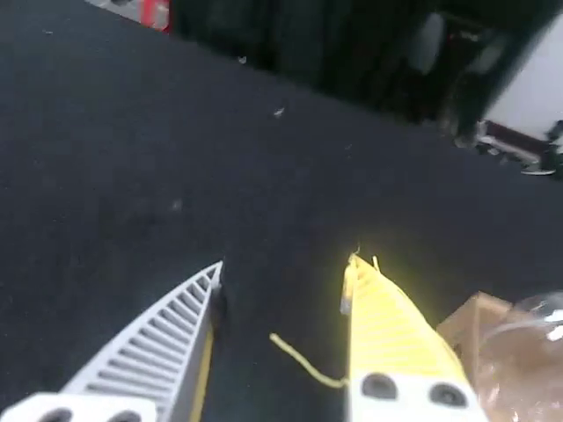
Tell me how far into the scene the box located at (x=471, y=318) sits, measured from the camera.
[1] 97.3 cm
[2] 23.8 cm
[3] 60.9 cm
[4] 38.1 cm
[2] 23.8 cm
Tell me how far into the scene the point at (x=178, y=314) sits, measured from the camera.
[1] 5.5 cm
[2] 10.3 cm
[2] 10.3 cm
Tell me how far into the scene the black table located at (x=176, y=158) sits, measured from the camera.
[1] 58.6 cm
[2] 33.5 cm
[2] 33.5 cm
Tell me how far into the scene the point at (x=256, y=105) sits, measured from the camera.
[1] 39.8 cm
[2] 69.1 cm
[1] 39.8 cm
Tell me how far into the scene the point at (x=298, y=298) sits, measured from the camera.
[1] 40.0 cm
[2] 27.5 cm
[2] 27.5 cm
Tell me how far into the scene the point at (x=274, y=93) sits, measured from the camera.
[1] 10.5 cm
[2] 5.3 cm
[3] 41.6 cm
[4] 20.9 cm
[3] 41.6 cm
